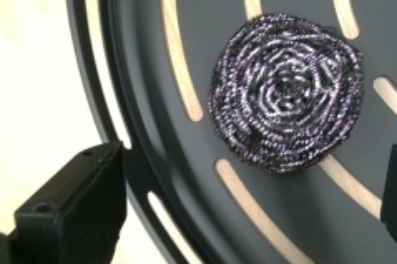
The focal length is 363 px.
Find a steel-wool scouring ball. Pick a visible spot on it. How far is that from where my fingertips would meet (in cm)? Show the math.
Where the fingertips would meet: at (247, 156), depth ≈ 11.2 cm
Steel-wool scouring ball: at (288, 92), depth ≈ 12.9 cm
Ahead = object depth - fingertip depth = 12.9 - 11.2 = 1.7 cm
Right of the fingertips ≈ 1.6 cm
Down from the fingertips ≈ -2.2 cm
Straight-line distance = √(ahead² + right² + down²) = √(1.7² + 1.6² + (-2.2)²) = 3.2 cm
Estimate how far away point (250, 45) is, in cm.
13.5
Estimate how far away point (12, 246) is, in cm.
6.4
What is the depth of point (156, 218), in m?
0.173
